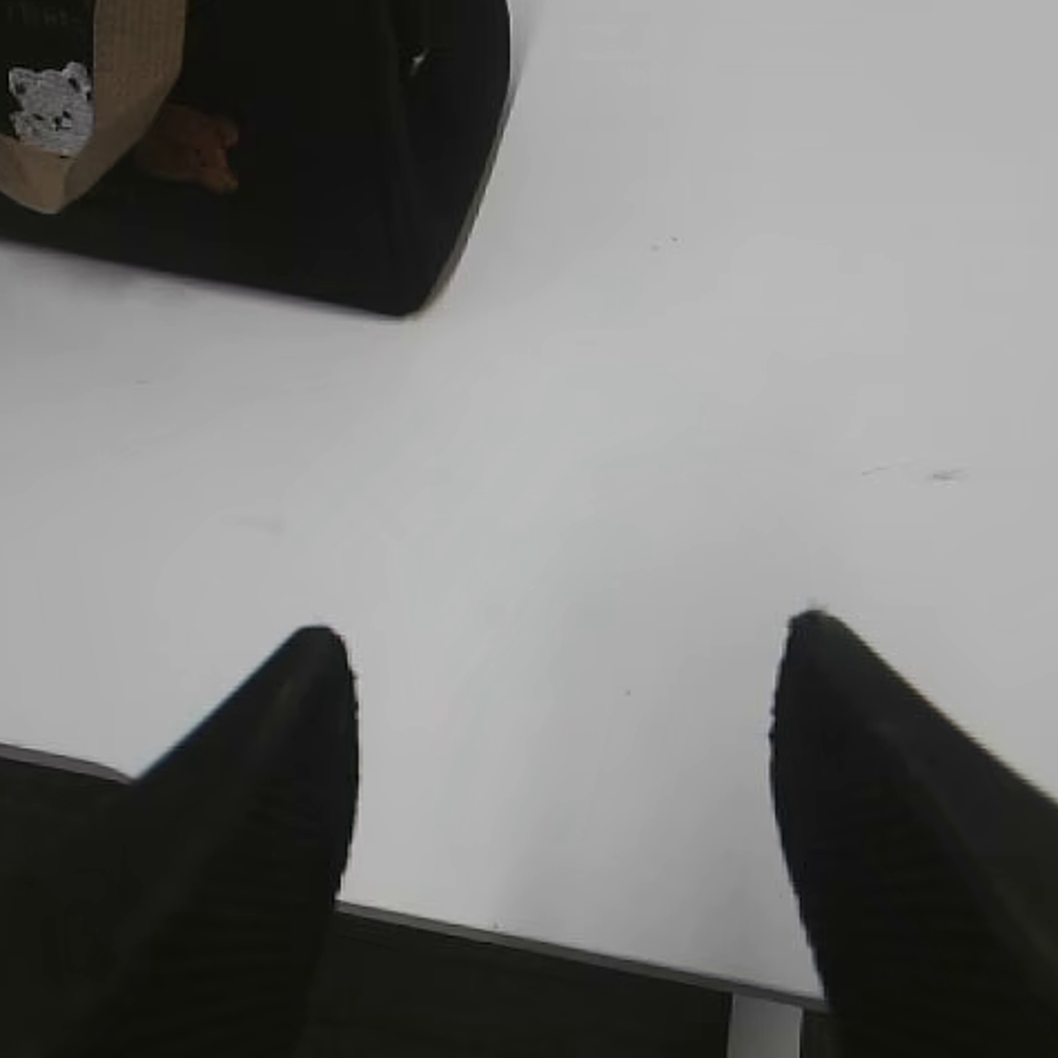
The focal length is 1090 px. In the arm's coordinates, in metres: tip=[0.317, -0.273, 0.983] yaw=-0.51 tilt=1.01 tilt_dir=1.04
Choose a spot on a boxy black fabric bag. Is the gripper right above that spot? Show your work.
Boxy black fabric bag: at (341, 110)
Going straight down, the gripper lands at: (539, 997)
Gap right in the picture ≈ -0.065 m
Gap up in the picture ≈ 0.248 m
Picture right, in the arm's axes = (cos(yaw), sin(yaw)) = (cos(-0.51), sin(-0.51)) = (0.873, -0.488)
Picture up, in the arm's axes = (-sin(yaw), cos(yaw)) = (0.488, 0.873)
Move = gap right × picture right + gap up × picture up = -0.065 × (0.873, -0.488) + 0.248 × (0.488, 0.873) = (0.064, 0.248) m
New position = tip + move = (0.317, -0.273) + (0.064, 0.248) = (0.381, -0.025) m
Distance to move = √(0.064² + 0.248²) = 0.256 m
Lined up (within 0.02 m)? 0.256 ≥ 0.02, so no
